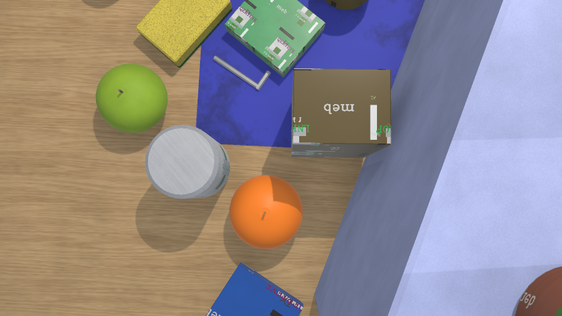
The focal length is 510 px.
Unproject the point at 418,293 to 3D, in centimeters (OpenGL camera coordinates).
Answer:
(7.2, -7.1, -26.6)

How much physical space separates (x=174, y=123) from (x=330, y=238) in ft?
0.769

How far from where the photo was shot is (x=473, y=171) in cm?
27.0

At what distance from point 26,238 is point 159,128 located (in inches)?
8.13

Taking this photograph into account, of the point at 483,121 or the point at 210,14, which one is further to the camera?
the point at 210,14

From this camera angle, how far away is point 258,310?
22.53 inches

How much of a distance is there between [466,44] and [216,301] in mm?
395

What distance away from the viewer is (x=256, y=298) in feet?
1.881

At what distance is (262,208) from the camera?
531mm

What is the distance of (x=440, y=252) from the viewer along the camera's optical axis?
26.7cm

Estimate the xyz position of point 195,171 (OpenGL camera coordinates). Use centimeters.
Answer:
(-8.5, -1.3, -49.9)

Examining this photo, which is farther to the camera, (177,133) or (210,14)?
(210,14)

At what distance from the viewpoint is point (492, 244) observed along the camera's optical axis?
267 millimetres

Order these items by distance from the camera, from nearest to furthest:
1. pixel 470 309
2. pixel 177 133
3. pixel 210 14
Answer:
pixel 470 309
pixel 177 133
pixel 210 14

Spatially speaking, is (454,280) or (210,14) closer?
(454,280)

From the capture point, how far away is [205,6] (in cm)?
59.4

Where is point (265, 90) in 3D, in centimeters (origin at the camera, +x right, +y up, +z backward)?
(-1.9, 8.2, -61.6)

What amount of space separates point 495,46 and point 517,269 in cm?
12.0

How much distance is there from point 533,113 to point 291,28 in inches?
14.46

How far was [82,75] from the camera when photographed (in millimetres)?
621

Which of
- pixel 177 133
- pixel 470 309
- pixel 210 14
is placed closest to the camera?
pixel 470 309

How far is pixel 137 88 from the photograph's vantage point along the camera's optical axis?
54.7cm

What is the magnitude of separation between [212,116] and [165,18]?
12.7 centimetres
